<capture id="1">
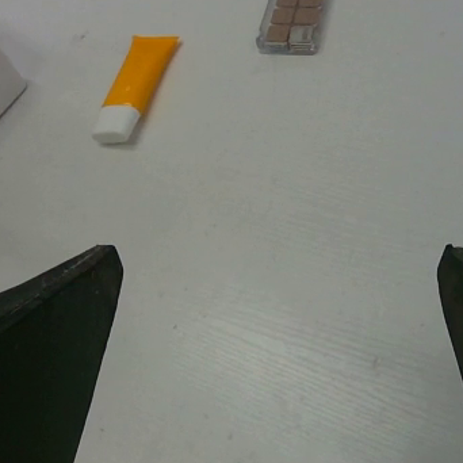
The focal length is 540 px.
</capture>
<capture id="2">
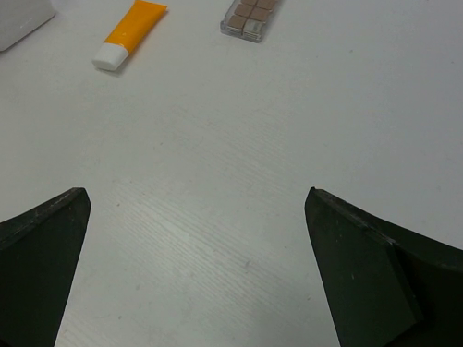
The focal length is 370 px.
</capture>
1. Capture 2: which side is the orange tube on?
left
